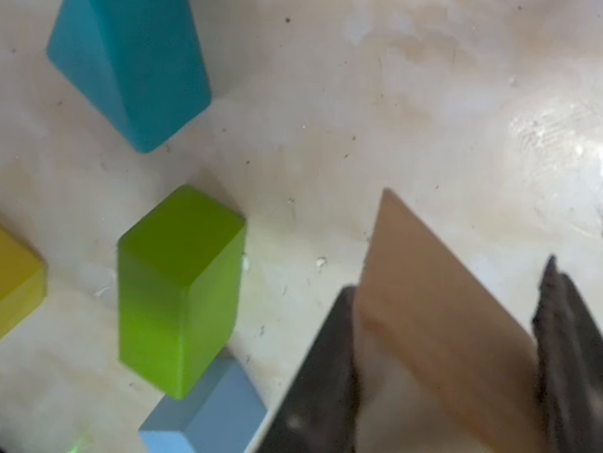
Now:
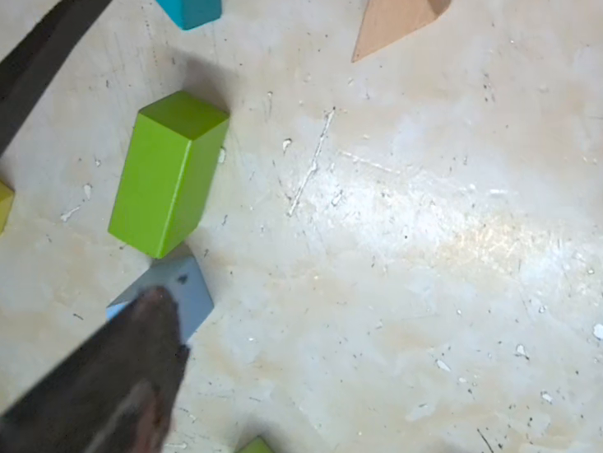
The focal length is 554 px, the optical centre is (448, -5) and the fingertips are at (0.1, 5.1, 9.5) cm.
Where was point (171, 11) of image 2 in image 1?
[125, 134]
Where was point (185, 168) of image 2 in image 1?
[186, 315]
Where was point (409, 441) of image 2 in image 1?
out of view
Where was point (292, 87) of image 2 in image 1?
[318, 197]
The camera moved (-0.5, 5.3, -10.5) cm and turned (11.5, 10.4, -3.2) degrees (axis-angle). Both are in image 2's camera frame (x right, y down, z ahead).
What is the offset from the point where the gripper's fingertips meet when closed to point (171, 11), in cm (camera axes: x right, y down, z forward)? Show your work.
Same point in image 1: (125, 134)
Lens distortion: small
With the camera's turn undone = (125, 134) rotated by (-11.5, -10.4, 3.2) degrees = (-75, 265)
Parallax in y = 265 - 11 = 254 px
Pixels from centre = 265 - (-5) = 270 px
Depth = (focal length * move down - pixels from centre * move ahead) / parallax = (554 * 5.3 - 270 * (-10.5)) / 254 = (2936.2 - (-2835)) / 254 = 5771.2 / 254 = 22.7 cm
Right of the camera = (x - centre x) * depth / focal length = (171 - 448) * 22.7 / 554 = -11.3 cm
Down from the camera = (y - centre y) * depth / focal length = (11 - (-5)) * 22.7 / 554 = 0.7 cm
Offset = (right, down, depth) - fingertips = (-11.3, 0.7, 22.7) - (0.1, 5.1, 9.5) = (-11.4, -4.4, 13.2) cm
Would closing now pinch that exact spot? no
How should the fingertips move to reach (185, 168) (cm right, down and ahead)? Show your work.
Same point in image 1: (186, 315)
Lens distortion: small
With the camera's turn undone = (186, 315) rotated by (-11.5, -10.4, 3.2) degrees = (-38, 520)
Parallax in y = 520 - 168 = 352 px
Pixels from centre = 520 - (-5) = 525 px
Depth = (focal length * move down - pixels from centre * move ahead) / parallax = (554 * 5.3 - 525 * (-10.5)) / 352 = (2936.2 - (-5512.5)) / 352 = 8448.7 / 352 = 24.0 cm
Right of the camera: about -11.4 cm
Down from the camera: about 7.0 cm
Offset = (right, down, depth) - fingertips = (-11.4, 7.0, 24.0) - (0.1, 5.1, 9.5) = (-11.5, 1.9, 14.5) cm
Would closing now pinch that exact spot? no
